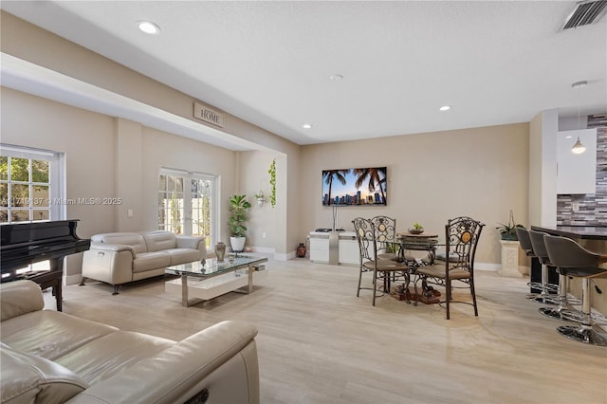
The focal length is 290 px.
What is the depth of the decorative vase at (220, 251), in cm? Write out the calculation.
Endpoints: (221, 241), (219, 262)
Actual size ≈ 29.3 cm
Size in the image = sqrt((221 - 219)^2 + (262 - 241)^2) = 21 px
Depth = focal length * actual size / size in the image = 290 * 29.3 / 21 = 404.6 cm
